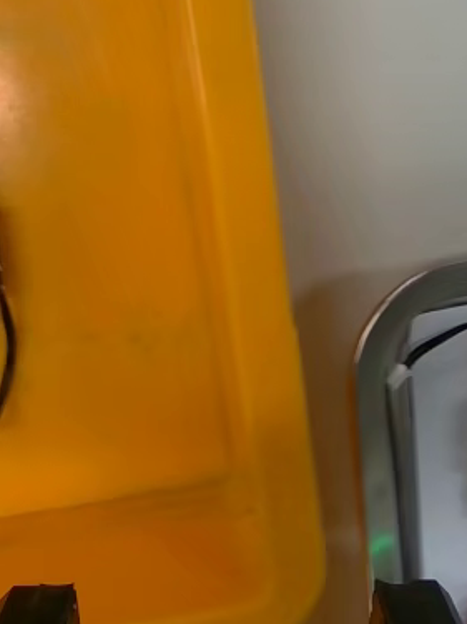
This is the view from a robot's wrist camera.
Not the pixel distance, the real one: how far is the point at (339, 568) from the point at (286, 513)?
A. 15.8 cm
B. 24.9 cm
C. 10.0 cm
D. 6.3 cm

C. 10.0 cm

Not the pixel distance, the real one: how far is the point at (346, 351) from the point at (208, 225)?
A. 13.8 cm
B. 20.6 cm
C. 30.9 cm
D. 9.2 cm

D. 9.2 cm

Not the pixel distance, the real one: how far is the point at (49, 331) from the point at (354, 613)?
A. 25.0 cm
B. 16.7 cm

B. 16.7 cm

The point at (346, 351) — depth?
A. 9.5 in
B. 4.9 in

A. 9.5 in

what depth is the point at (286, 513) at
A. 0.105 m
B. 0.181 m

B. 0.181 m

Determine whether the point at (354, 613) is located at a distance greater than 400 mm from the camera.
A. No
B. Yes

A. No

